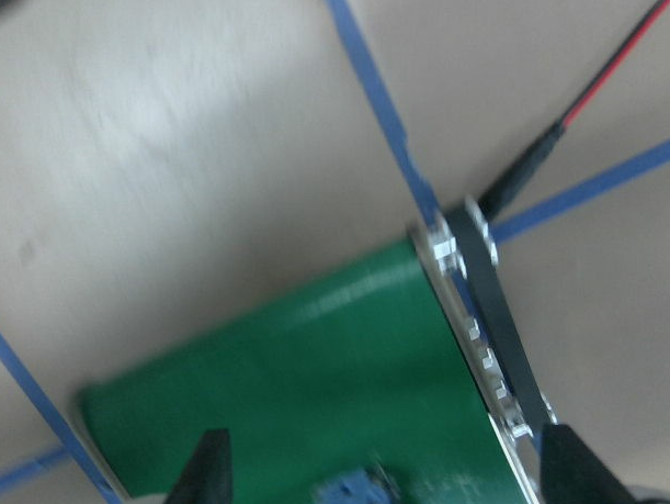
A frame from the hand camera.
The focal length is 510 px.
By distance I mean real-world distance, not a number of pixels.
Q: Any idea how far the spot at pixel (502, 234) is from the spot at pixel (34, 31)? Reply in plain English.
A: Approximately 10.2 inches.
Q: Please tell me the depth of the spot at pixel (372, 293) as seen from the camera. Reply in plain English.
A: Somewhere near 8.5 inches.
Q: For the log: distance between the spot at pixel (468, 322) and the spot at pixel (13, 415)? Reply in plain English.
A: It's about 10.7 inches.
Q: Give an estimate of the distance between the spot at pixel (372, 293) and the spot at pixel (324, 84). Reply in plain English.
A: That's roughly 4.4 inches.
